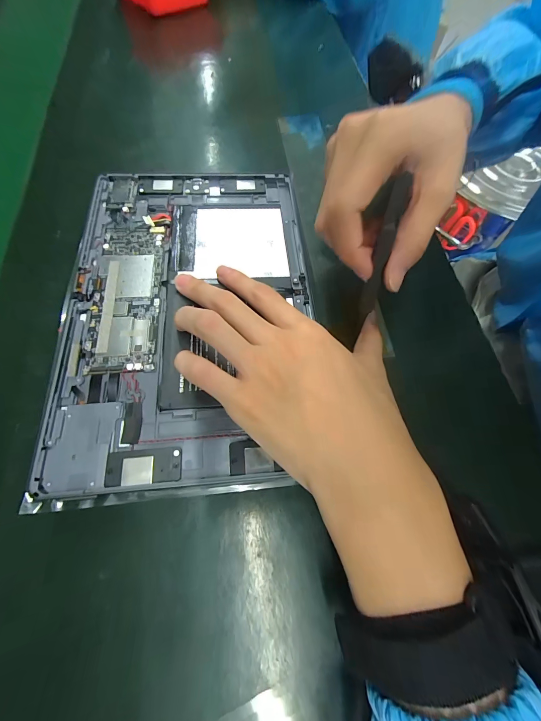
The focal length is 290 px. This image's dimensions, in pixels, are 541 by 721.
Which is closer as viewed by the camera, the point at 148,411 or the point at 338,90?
the point at 148,411

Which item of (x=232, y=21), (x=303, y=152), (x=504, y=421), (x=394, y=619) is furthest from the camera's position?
(x=232, y=21)

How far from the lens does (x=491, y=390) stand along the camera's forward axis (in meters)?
0.259

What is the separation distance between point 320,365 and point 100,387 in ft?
0.443

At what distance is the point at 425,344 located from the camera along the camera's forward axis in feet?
0.962

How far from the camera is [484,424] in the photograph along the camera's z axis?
0.824 feet

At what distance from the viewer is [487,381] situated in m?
0.263

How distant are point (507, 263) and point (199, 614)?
379 millimetres

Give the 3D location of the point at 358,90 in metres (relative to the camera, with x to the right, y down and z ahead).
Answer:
(0.181, -0.553, 0.598)

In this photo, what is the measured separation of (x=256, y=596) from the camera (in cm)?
16.2

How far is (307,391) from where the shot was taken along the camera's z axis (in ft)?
0.480

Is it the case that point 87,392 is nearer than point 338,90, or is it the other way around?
point 87,392

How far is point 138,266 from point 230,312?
3.73 inches

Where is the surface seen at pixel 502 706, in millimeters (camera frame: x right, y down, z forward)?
(77, 115, 97)

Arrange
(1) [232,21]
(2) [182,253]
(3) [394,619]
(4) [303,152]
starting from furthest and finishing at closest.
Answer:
(1) [232,21]
(4) [303,152]
(2) [182,253]
(3) [394,619]

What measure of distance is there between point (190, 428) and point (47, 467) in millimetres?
77

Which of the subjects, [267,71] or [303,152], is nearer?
[303,152]

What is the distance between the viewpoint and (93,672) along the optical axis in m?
0.145

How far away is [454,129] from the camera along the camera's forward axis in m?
0.171

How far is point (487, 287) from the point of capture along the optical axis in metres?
0.345

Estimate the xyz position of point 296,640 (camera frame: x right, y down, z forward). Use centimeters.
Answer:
(1.4, 14.8, 15.4)

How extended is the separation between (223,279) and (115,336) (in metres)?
0.082

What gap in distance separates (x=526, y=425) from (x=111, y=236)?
0.366m
